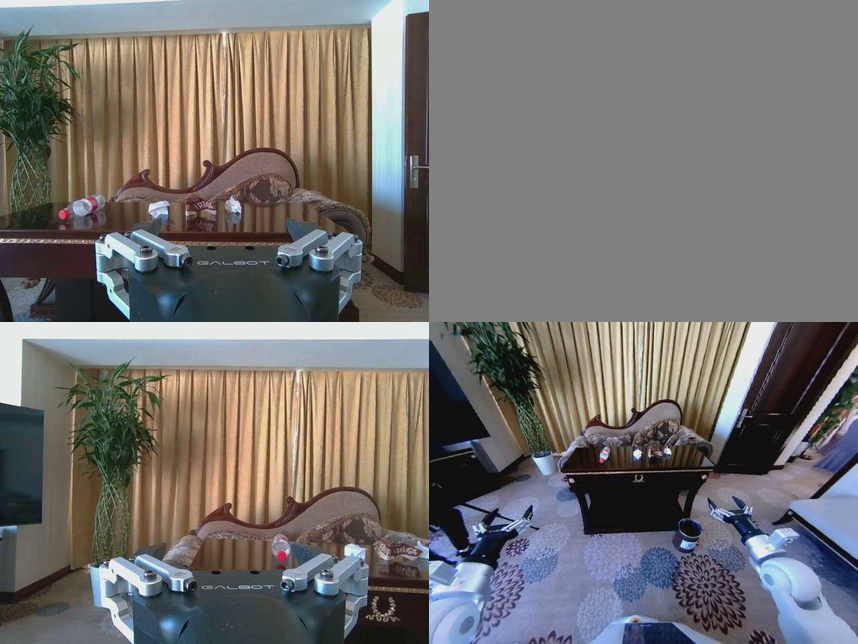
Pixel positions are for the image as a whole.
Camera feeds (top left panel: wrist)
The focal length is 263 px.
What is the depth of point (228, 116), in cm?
287.3
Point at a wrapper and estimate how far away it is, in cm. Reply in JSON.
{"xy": [199, 206], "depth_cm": 95.3}
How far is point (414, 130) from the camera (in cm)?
188.4
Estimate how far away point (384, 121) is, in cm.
221.9
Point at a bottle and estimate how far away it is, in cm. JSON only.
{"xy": [81, 207], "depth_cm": 93.7}
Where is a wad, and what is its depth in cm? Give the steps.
Pixel: (159, 209)
Edge pixels: (148, 211), (168, 207)
Span in the image = sqrt((168 - 148)^2 + (211 - 207)^2) = 20 px
Physical span ≈ 7.4 cm
Distance = focal length * physical span / span in the image = 263 * 7.4 / 20 = 97.3 cm
